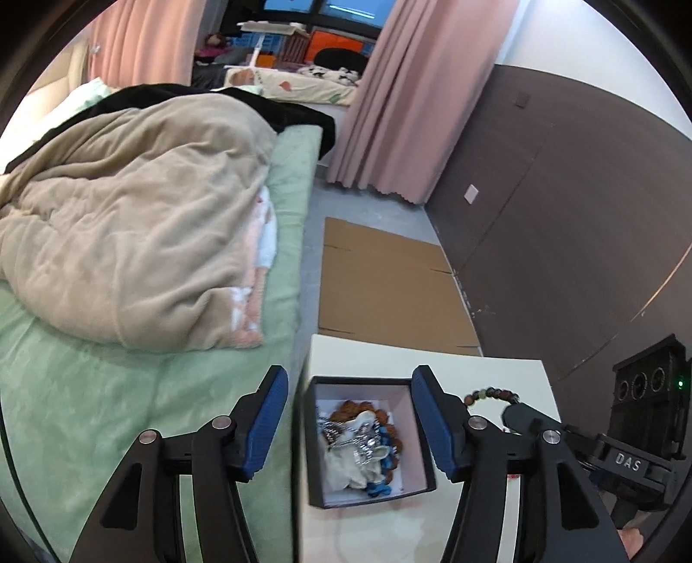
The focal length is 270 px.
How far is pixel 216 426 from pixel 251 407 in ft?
0.051

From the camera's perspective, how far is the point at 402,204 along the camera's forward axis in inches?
66.52

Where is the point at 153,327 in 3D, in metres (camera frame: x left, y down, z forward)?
(0.189, 0.025, 0.208)

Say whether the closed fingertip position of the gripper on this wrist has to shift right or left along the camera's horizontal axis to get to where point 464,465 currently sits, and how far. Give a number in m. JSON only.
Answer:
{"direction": "right", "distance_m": 0.035}

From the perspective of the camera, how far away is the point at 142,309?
20.2 centimetres

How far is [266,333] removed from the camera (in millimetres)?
309

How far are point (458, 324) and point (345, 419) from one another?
96.1 cm

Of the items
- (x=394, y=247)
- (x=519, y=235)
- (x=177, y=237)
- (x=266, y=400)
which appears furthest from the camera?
(x=394, y=247)

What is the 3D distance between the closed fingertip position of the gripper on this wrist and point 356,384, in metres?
0.121

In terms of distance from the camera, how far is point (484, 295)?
1066 mm

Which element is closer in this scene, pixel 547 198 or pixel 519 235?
pixel 547 198

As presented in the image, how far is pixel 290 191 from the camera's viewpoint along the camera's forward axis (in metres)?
0.551

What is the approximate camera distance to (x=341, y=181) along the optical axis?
1512mm

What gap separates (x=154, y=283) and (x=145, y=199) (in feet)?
0.565

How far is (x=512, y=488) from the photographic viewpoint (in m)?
0.243

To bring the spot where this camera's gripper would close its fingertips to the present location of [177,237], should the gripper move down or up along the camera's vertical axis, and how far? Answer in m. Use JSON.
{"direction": "up", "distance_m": 0.112}

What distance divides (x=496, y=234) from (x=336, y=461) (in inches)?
45.08

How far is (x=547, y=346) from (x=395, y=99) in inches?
53.15

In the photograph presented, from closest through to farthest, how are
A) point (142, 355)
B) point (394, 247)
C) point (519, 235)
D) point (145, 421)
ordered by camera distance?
point (145, 421), point (142, 355), point (519, 235), point (394, 247)

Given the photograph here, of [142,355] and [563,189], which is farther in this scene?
[563,189]

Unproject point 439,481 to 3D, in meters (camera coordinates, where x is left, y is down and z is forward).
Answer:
(-0.104, 0.205, 0.239)

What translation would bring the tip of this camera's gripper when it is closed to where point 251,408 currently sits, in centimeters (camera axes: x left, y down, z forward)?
(3.4, 0.3, -4.5)

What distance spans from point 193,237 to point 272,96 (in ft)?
4.528

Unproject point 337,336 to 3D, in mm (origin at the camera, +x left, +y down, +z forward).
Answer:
(33, 116, 876)

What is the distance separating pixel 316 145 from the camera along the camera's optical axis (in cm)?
82.5

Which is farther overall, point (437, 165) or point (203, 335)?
point (437, 165)

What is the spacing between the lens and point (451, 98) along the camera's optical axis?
1.075 m
